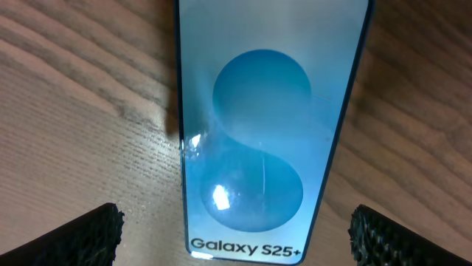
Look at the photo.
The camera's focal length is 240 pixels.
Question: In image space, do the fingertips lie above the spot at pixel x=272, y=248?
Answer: Yep.

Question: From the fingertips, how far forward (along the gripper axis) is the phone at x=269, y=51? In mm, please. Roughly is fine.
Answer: 31mm.

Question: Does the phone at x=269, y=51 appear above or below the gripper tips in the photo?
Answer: Above.

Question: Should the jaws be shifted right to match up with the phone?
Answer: Yep.

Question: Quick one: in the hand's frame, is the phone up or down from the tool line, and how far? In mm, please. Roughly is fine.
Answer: 59mm up.

